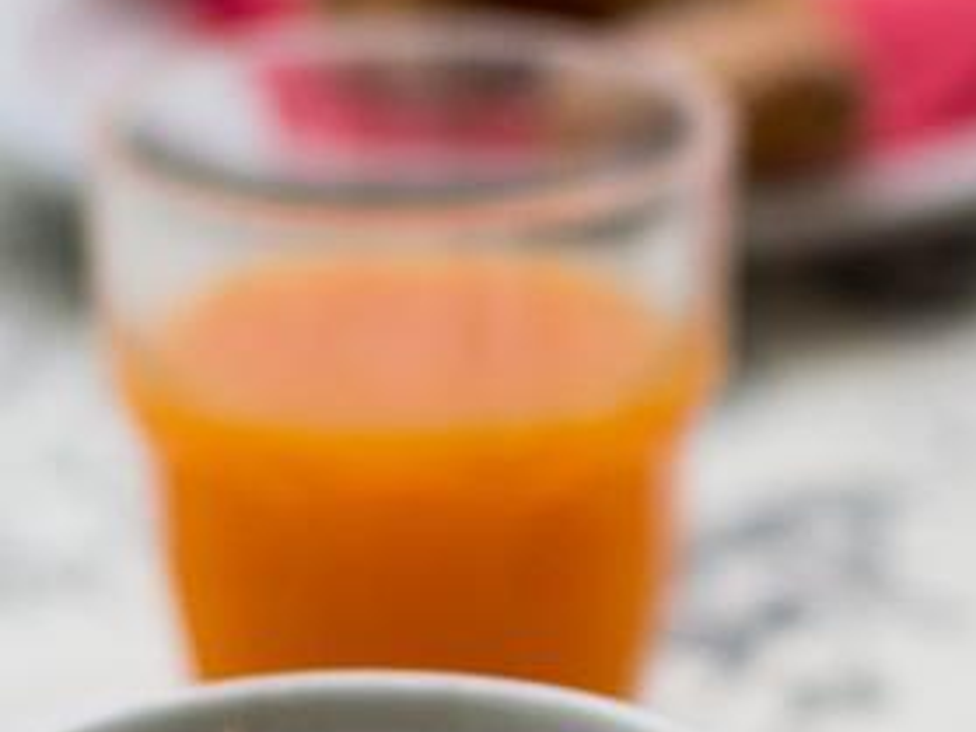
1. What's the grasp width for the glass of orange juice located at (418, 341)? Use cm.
about 7.6 centimeters
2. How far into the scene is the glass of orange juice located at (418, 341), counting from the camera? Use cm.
about 79.5 centimeters
